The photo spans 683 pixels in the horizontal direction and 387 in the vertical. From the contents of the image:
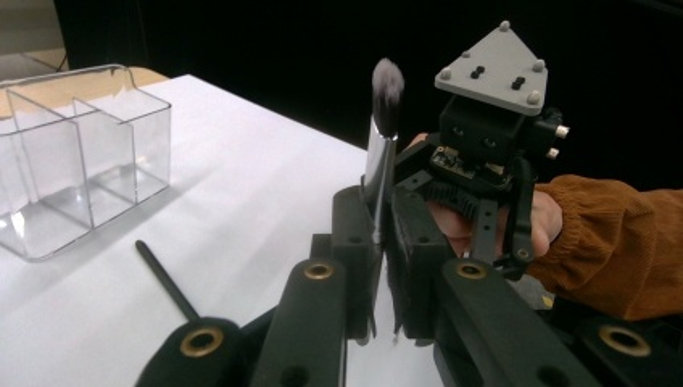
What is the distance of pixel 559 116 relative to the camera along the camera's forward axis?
18.5cm

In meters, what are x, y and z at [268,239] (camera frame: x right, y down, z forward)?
(-0.068, 0.042, 0.323)

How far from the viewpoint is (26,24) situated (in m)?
1.21

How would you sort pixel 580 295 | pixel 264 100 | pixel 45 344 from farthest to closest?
pixel 264 100 → pixel 580 295 → pixel 45 344

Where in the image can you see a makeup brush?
(385, 110)

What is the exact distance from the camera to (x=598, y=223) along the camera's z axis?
10.64 inches

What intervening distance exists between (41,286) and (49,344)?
46mm

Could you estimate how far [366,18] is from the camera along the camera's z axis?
785 millimetres

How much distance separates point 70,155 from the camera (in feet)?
0.75

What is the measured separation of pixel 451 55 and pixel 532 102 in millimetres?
647

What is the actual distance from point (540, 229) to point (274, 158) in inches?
12.19

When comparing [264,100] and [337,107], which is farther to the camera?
[264,100]

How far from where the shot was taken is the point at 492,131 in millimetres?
183

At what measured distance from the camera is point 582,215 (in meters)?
0.27

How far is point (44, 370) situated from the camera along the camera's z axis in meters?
0.19

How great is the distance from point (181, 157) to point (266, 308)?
0.21 m

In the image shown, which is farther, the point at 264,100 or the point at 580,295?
the point at 264,100

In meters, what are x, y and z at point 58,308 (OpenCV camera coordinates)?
(-0.181, 0.073, 0.221)
